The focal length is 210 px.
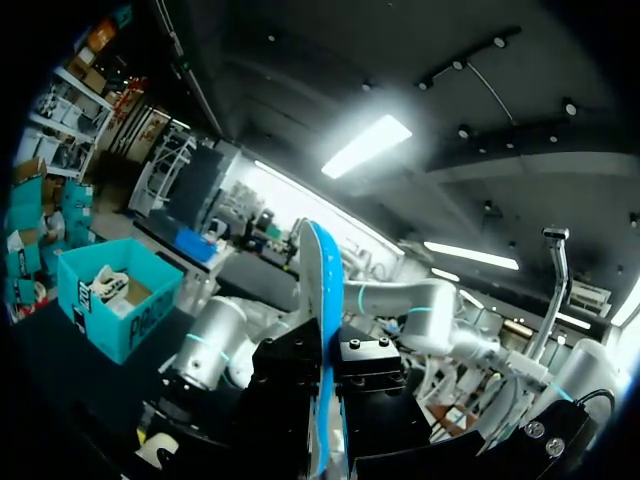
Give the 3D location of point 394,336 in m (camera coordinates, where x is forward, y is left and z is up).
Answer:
(2.167, -0.785, -1.030)

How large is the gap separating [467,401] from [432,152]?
423.9cm

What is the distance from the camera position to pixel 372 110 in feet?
7.54

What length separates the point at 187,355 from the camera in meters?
0.28

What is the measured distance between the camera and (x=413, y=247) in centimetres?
499.6

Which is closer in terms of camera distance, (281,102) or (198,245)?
(198,245)

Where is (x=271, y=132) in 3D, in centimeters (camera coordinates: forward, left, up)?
(409.5, 119.5, 251.3)

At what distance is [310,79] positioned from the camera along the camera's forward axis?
2173mm

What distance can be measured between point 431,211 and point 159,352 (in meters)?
4.33

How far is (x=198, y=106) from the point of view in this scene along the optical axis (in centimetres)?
344.6

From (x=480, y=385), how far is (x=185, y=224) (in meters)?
4.98

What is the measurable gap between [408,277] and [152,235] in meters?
5.41

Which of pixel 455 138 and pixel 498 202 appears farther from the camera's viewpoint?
pixel 498 202

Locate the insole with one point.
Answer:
[321, 291]

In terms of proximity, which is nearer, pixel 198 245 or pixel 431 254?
pixel 198 245

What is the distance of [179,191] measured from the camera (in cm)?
151.5

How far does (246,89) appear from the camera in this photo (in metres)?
2.78

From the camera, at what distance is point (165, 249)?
1268mm
